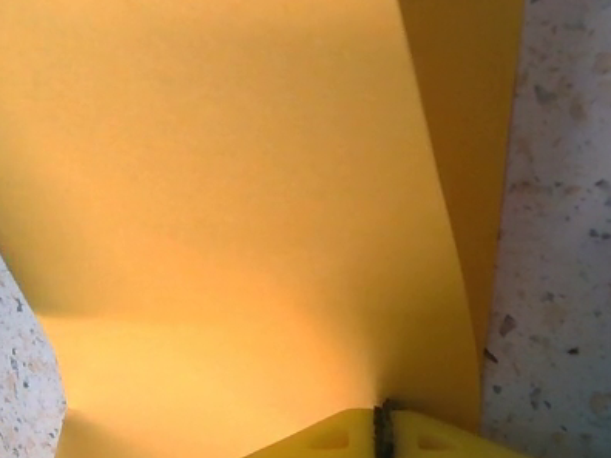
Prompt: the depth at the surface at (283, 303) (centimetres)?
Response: From the viewpoint of this photo, the surface at (283, 303) is 10 centimetres away.

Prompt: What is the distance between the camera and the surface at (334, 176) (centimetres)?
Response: In camera coordinates, the surface at (334, 176) has a depth of 9 centimetres.

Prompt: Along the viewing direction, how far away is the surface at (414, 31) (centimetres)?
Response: The distance from the camera to the surface at (414, 31) is 7 centimetres.

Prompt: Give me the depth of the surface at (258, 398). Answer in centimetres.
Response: From where the picture was taken, the surface at (258, 398) is about 11 centimetres away.

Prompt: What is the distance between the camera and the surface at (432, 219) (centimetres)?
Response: From the lens, the surface at (432, 219) is about 8 centimetres away.

